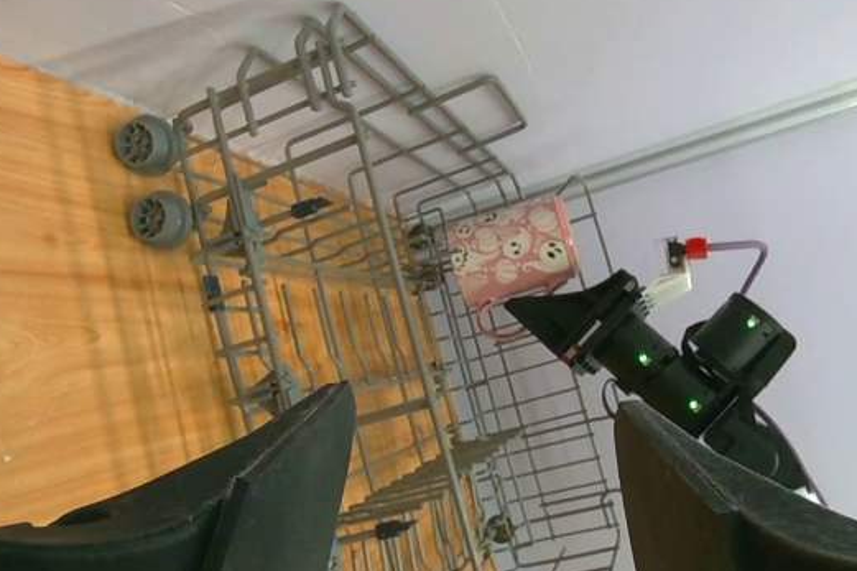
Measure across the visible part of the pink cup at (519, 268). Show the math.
Actual span ≈ 11.3 cm
Endpoints: (462, 286), (575, 251)
Apparent span = √((575 - 462)² + (286 - 251)²) = 118 px
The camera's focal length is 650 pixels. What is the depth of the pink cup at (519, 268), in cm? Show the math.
Distance = focal length × actual span / apparent span = 650 × 11.3 / 118 = 62.2 cm
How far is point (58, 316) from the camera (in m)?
0.32
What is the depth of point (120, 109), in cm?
39.5
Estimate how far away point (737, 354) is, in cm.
53.1
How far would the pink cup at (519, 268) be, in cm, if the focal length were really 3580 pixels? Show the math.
Distance = focal length × actual span / apparent span = 3580 × 11.3 / 118 = 342.8 cm
